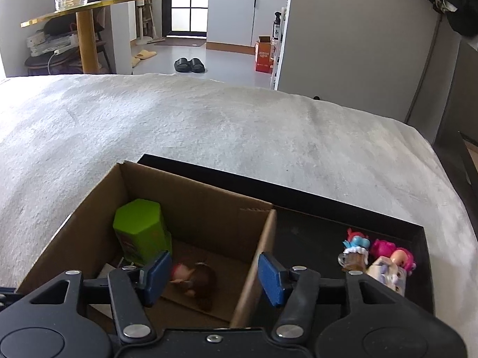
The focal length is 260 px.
The span of the brown figurine at pixel [198, 281] from edge to edge is four centimetres.
Looking through the camera, the black tray at pixel [312, 224] is about thirty-one centimetres away.
Straight-line distance, the black tray at pixel [312, 224] to the brown figurine at pixel [198, 281]: seventeen centimetres.
